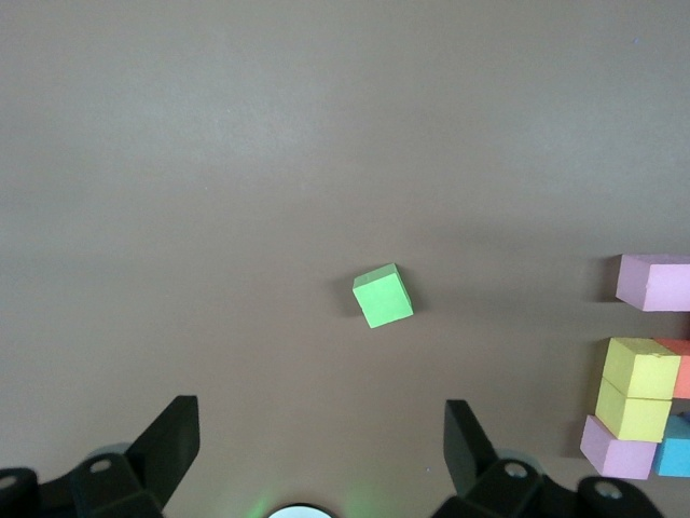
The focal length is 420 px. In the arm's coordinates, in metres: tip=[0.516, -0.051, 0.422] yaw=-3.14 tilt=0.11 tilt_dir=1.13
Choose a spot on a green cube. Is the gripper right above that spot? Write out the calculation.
Green cube: at (382, 296)
Spot straight below the gripper: (355, 250)
Error right in the image ≈ 0.035 m
Error up in the image ≈ -0.050 m
Image right, in the arm's axes = (cos(yaw), sin(yaw)) = (cos(-3.14), sin(-3.14)) = (-1.000, -0.002)
Image up, in the arm's axes = (-sin(yaw), cos(yaw)) = (0.002, -1.000)
Move = error right × image right + error up × image up = 0.035 × (-1.000, -0.002) + (-0.050) × (0.002, -1.000) = (-0.035, 0.050) m
Target = tip + move = (0.516, -0.051) + (-0.035, 0.050) = (0.481, -0.001) m
Length of the move = √((-0.035)² + 0.050²) = 0.061 m
Lined up (within 0.02 m)? 0.061 ≥ 0.02, so no
